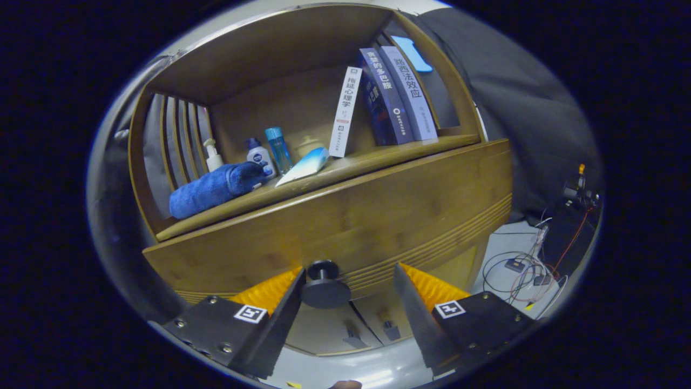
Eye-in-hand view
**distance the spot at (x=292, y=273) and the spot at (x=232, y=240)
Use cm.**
Just about 6.2 cm.

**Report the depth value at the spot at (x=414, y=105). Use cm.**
About 24.9 cm.

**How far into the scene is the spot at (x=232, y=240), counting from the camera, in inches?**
The spot at (x=232, y=240) sits about 4.9 in away.

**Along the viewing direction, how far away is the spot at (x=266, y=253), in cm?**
That's 13.3 cm.

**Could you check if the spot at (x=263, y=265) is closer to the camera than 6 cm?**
No.

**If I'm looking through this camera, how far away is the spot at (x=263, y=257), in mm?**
Estimated at 133 mm.

